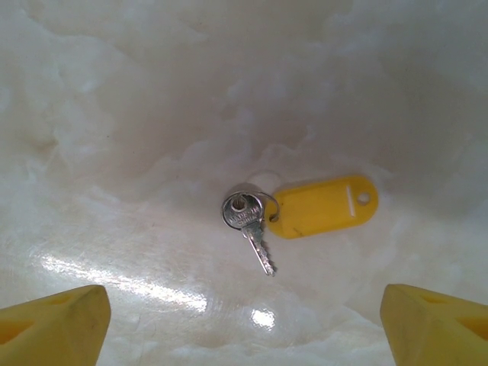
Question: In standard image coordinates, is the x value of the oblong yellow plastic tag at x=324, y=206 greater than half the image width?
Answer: yes

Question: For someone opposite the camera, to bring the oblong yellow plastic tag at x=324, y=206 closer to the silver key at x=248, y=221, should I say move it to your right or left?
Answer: right

